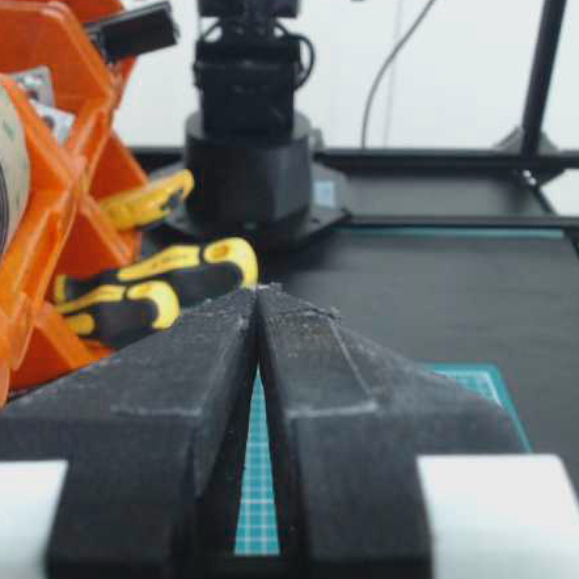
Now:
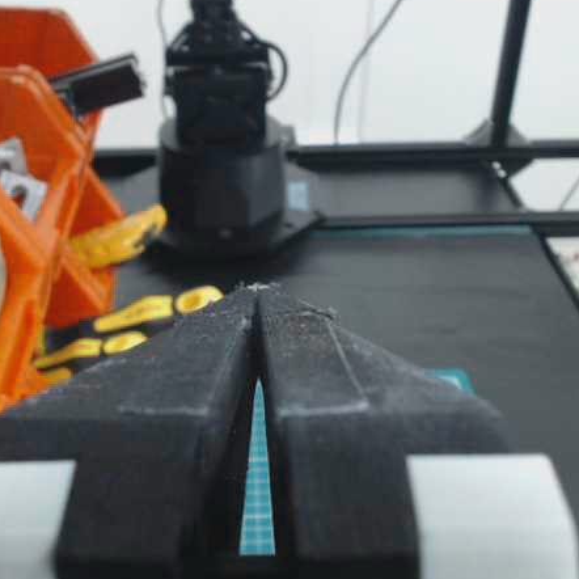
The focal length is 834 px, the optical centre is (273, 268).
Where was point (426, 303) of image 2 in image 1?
[455, 300]
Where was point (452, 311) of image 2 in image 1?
[483, 308]
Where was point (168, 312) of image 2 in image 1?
[194, 262]
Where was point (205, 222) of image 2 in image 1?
[229, 213]
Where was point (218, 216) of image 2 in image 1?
[243, 208]
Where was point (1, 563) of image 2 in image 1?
on the gripper
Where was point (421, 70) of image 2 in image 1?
[447, 91]
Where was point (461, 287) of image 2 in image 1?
[492, 286]
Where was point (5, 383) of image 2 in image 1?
[26, 284]
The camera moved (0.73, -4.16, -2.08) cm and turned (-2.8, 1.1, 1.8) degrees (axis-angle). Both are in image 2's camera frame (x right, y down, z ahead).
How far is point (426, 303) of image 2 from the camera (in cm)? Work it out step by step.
Match in image 1: (455, 300)
Lens distortion: small
Corrected for the turn = (455, 300) rotated by (2.8, -1.1, -1.8) degrees = (438, 254)
Shift in y = 254 - 303 = -49 px
Pixels from centre = 254 - 268 = -14 px
Depth = (focal length * move down - pixels from centre * move ahead) / shift = (834 * (-4.16) - (-14) * (-2.08)) / (-49) = (-3469.44 - 29.12) / (-49) = -3498.56 / (-49) = 71.4 cm
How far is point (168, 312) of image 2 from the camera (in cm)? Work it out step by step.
Match in image 1: (194, 262)
Lens distortion: small
Corrected for the turn = (194, 262) rotated by (2.8, -1.1, -1.8) degrees = (177, 224)
Shift in y = 224 - 312 = -88 px
Pixels from centre = 224 - 268 = -44 px
Depth = (focal length * move down - pixels from centre * move ahead) / shift = (834 * (-4.16) - (-44) * (-2.08)) / (-88) = (-3469.44 - 91.52) / (-88) = -3560.96 / (-88) = 40.5 cm
